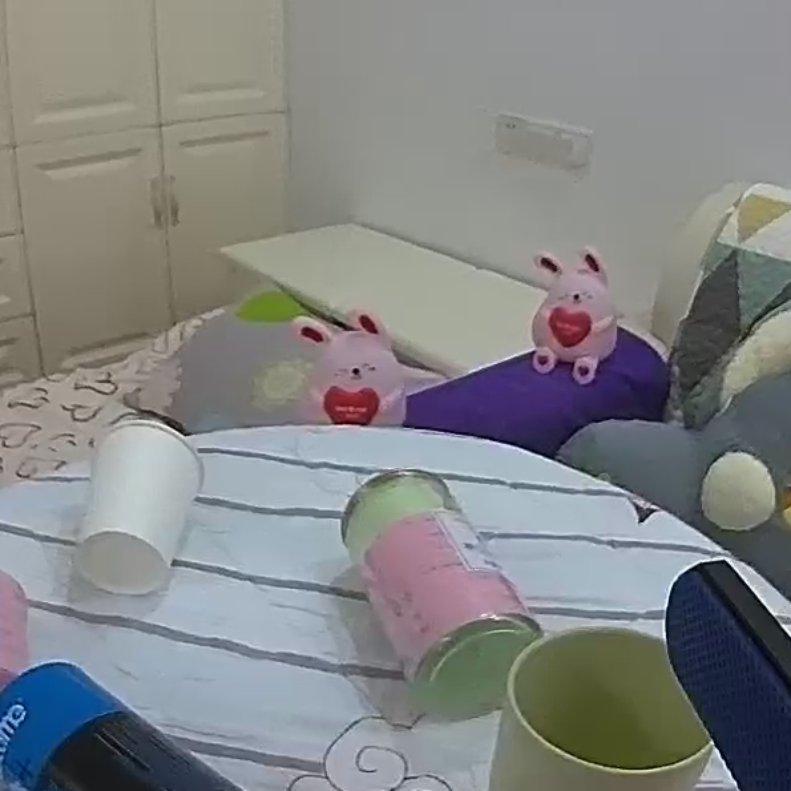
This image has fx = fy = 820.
Suppose a depth sensor's output is colored so far things are bright and near things are dark. Which of the pale green cup @ x=609, y=781 or the white paper cup @ x=144, y=480 shows up brighter? Format: JSON
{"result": "the white paper cup"}
In image terms, which way, right or left, should the gripper shift to go from the pale green cup @ x=609, y=781 over to the white paper cup @ x=144, y=480? Format: JSON
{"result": "left"}
Which side of the white paper cup @ x=144, y=480 needs a block so the pale green cup @ x=609, y=781 can't slide sideways into it, left or right, from the camera's view? Format: JSON
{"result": "right"}
